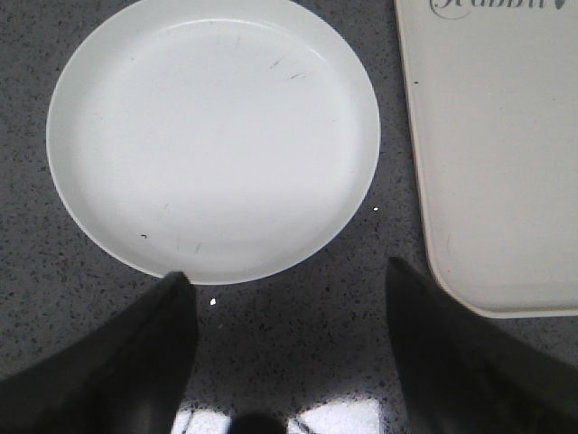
1. Can you tell how far the spot at pixel (518, 394) is from the camera, in cm? Digits only.
6.4
2. What is the distance between the camera and the spot at pixel (275, 325), in cm? Digits only.
23.4
3. What distance separates the spot at pixel (498, 220) from the camera, in cm? Digits only.
26.0
4. What depth does the camera see the spot at pixel (437, 175) at, in cm? Digits only.
26.6
5. 20 centimetres: is the spot at pixel (180, 250) farther than that from the camera?
yes
6. Estimate the true distance between the spot at pixel (275, 325) and the spot at pixel (437, 175). I need it in cm. Digits only.
13.0
7. Work out how far the spot at pixel (81, 330) is from the spot at pixel (518, 394). I need it in cm. Digits only.
22.0
